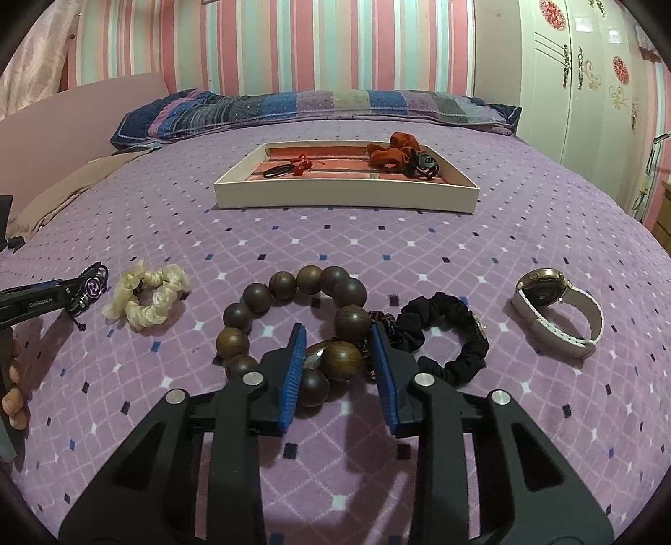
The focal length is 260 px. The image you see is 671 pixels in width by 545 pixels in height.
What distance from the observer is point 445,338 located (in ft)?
0.487

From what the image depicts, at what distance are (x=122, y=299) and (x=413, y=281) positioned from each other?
228 mm

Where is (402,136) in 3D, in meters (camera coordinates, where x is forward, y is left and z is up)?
(0.420, -0.123, 0.238)

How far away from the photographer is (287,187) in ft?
0.947

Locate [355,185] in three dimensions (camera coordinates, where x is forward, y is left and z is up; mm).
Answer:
(285, -23, 92)

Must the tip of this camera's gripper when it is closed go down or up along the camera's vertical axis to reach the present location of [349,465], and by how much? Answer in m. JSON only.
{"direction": "down", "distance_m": 0.055}

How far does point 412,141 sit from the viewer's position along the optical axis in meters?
0.409

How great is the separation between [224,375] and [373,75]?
6.096 ft

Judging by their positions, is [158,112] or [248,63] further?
[248,63]

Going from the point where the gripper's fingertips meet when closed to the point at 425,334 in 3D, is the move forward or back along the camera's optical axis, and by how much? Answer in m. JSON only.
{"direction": "forward", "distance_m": 0.023}

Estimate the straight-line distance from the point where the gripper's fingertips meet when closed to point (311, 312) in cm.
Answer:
4.5

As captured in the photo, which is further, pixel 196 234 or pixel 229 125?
pixel 229 125

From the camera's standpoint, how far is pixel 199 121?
39.52 inches

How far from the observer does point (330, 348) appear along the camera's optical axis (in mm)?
116

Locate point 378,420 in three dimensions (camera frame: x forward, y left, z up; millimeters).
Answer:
(112, -22, -76)

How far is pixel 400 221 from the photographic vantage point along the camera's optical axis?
0.269 metres

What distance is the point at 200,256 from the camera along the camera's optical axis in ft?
0.736

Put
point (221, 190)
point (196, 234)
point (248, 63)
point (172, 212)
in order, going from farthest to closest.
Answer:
point (248, 63), point (172, 212), point (221, 190), point (196, 234)

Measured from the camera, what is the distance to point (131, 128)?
0.980 m

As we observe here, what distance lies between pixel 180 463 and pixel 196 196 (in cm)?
39.8

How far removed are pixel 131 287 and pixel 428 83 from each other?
193.7 centimetres

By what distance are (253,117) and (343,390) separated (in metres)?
1.206

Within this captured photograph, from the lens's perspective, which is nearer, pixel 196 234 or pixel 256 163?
pixel 196 234

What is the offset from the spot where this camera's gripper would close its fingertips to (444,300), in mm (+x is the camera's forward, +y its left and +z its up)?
(23, -68, 15)

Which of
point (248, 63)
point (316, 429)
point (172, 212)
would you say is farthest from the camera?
point (248, 63)

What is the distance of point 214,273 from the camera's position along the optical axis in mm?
204

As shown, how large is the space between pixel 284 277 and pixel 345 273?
0.138ft
